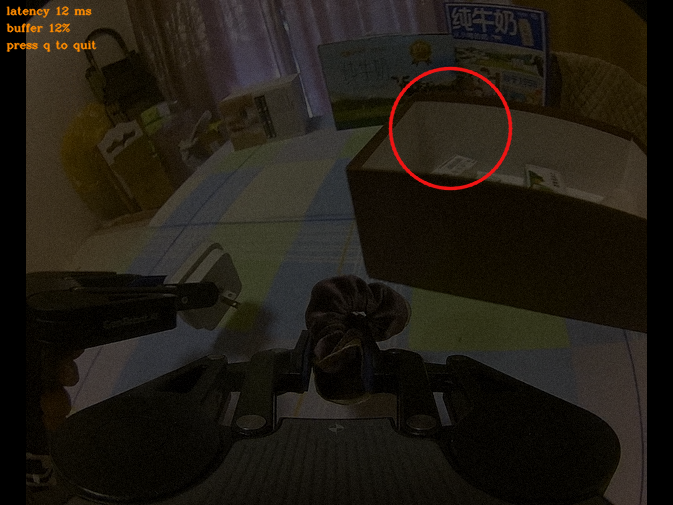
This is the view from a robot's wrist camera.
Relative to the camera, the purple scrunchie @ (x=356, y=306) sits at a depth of 13.8 cm.
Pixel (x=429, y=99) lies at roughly 34.0 cm from the camera.
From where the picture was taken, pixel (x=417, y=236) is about 22.2 cm away.
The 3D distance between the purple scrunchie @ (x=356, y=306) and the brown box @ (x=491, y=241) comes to 12.3 cm.
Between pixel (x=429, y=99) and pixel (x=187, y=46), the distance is 176.0 cm.
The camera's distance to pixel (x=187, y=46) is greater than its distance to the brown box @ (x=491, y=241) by 101.8 cm.
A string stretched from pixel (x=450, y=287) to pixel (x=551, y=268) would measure 9.3 cm.
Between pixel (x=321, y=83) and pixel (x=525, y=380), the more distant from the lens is pixel (x=321, y=83).
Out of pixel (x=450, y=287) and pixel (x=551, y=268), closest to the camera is pixel (x=551, y=268).
